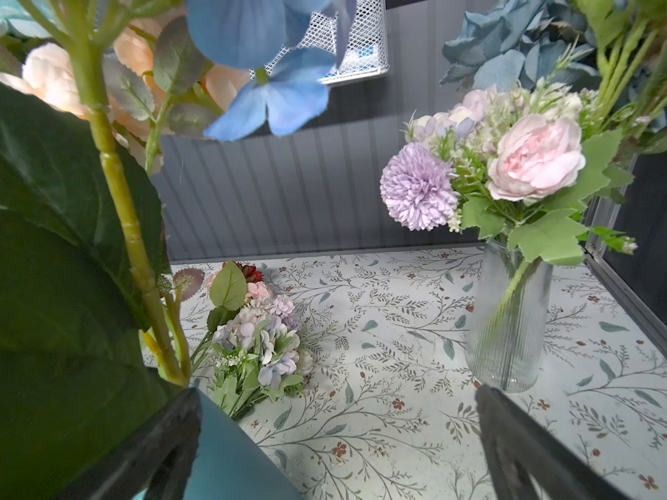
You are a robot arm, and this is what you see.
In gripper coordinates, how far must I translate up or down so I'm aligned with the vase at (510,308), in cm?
For the arm to point straight at the vase at (510,308), its up/down shift in the gripper frame is 11.1 centimeters down.
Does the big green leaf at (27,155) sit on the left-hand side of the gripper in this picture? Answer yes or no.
yes
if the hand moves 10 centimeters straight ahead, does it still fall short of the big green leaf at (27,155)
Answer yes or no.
no
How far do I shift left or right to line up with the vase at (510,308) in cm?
My estimate is 18.9 centimeters to the right.
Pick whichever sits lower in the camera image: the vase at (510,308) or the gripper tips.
In the camera image, the gripper tips appear lower than the vase at (510,308).
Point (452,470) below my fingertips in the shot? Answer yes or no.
Yes.
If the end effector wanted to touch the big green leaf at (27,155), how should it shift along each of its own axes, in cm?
It's 12.2 centimeters to the left, 6.7 centimeters up and 5.3 centimeters forward in the gripper's frame.
